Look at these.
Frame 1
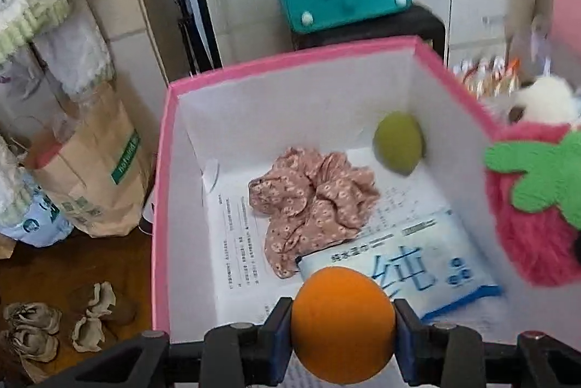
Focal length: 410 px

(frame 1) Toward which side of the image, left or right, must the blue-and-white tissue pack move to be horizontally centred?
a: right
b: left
b
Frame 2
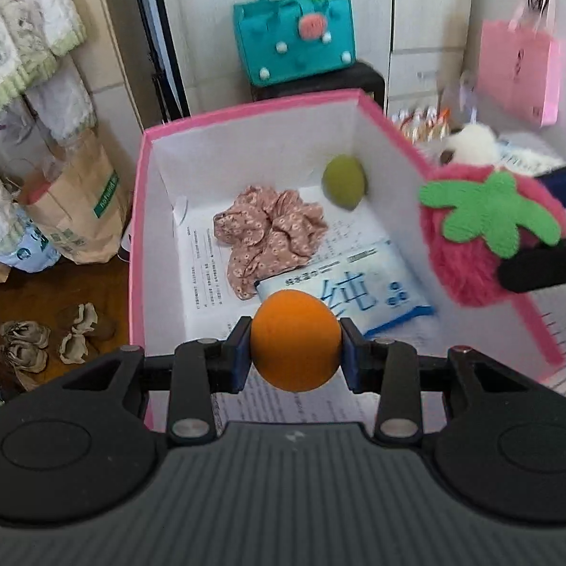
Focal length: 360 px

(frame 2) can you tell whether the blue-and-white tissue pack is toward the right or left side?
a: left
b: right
b
